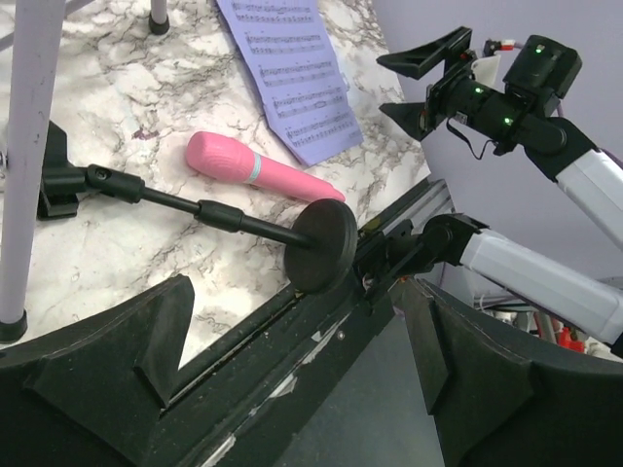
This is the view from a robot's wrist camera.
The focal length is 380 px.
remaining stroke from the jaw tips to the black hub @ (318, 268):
153 millimetres
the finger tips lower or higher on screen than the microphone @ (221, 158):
Lower
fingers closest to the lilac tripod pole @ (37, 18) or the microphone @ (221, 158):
The lilac tripod pole
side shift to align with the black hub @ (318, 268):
Right: 11 millimetres
